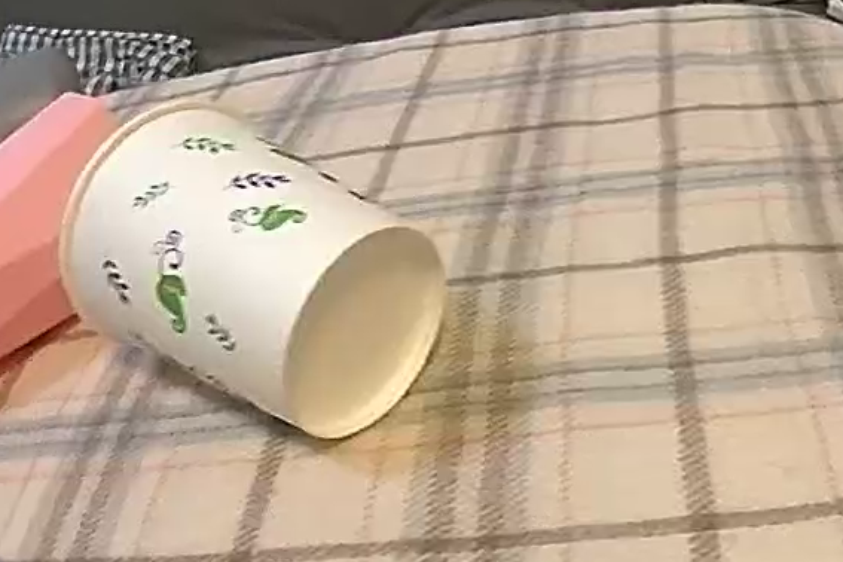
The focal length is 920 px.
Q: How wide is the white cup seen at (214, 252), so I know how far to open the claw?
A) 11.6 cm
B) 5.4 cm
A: B) 5.4 cm
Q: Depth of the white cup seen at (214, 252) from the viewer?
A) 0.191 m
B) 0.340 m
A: A) 0.191 m
